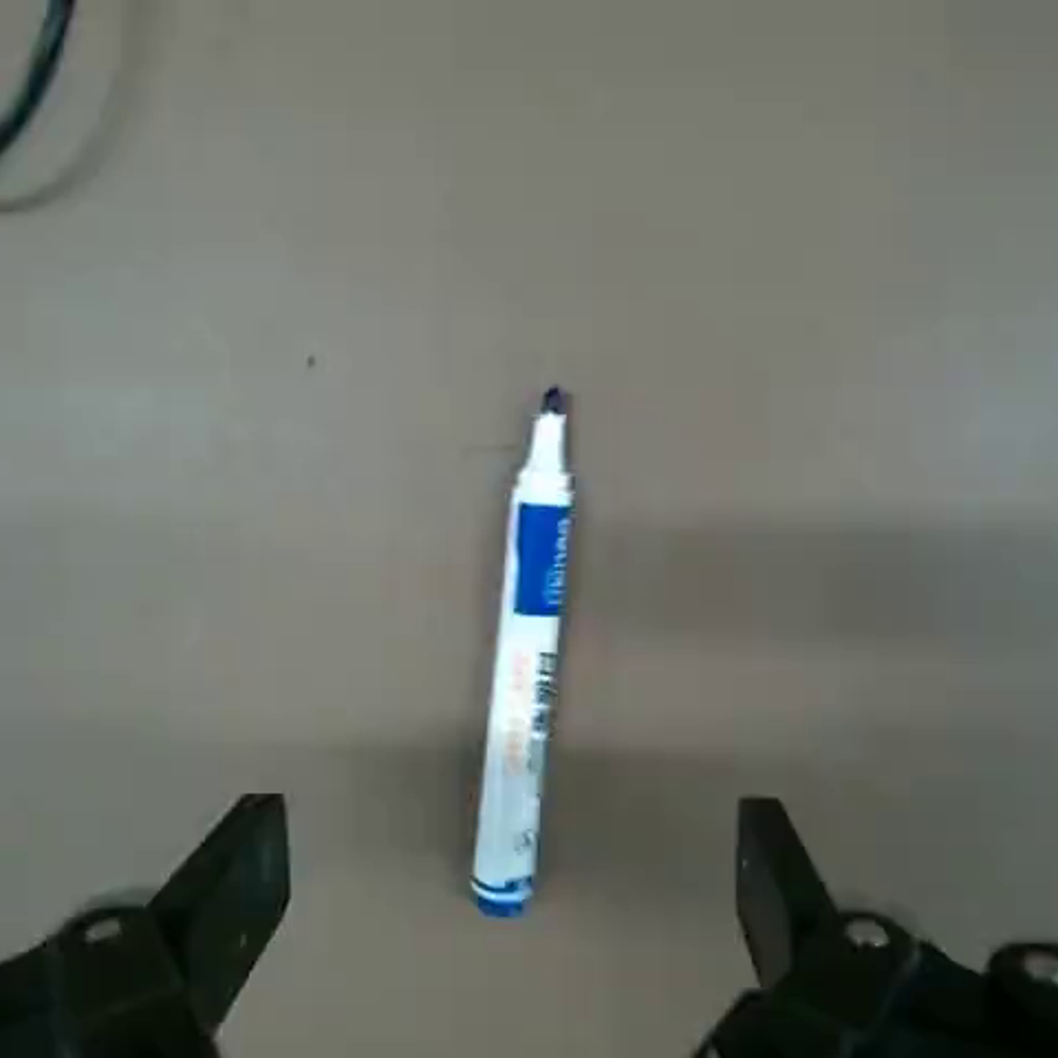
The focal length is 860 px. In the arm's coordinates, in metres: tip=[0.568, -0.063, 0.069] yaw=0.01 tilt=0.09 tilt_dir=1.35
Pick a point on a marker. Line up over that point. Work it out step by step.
Marker: at (525, 664)
Spot straight below the gripper: (528, 729)
Error right in the image ≈ 0.000 m
Error up in the image ≈ 0.016 m
Image right, in the arm's axes = (cos(yaw), sin(yaw)) = (cos(0.01), sin(0.01)) = (1.000, 0.010)
Image up, in the arm's axes = (-sin(yaw), cos(yaw)) = (-0.010, 1.000)
Move = error right × image right + error up × image up = 0.000 × (1.000, 0.010) + 0.016 × (-0.010, 1.000) = (0.000, 0.016) m
Target = tip + move = (0.568, -0.063) + (0.000, 0.016) = (0.568, -0.047) m
Distance to move = √(0.000² + 0.016²) = 0.016 m
Lined up before moving (within 0.02 m)? 0.016 < 0.02, so yes
